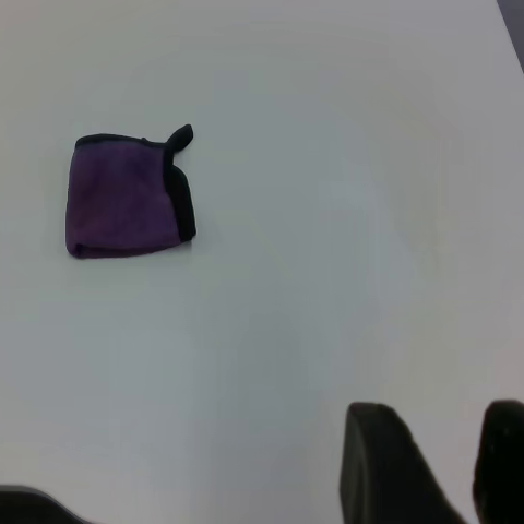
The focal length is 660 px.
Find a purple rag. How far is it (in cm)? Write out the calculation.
Pixel: (129, 195)
Opposite edges: (68, 193), (189, 190)
Apparent size = sqrt((189 - 68)^2 + (193 - 190)^2) = 121 px
Physical size ≈ 10.7 cm
Distance from the camera = focal length * physical size / apparent size = 660 * 10.7 / 121 = 58.4 cm
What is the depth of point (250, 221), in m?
0.586
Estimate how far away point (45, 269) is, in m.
0.557
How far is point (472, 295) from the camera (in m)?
0.548
